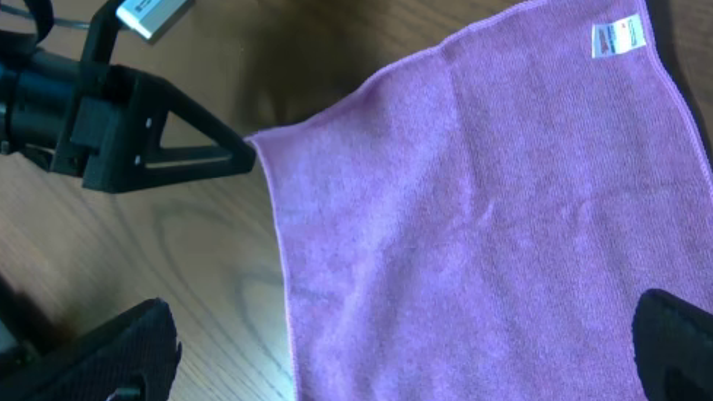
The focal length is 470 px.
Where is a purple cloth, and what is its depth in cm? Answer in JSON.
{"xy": [496, 194], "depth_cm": 32.5}
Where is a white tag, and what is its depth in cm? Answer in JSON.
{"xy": [620, 35], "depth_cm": 31.3}
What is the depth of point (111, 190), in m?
0.249
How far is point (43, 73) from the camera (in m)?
0.262
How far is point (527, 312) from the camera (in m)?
0.303
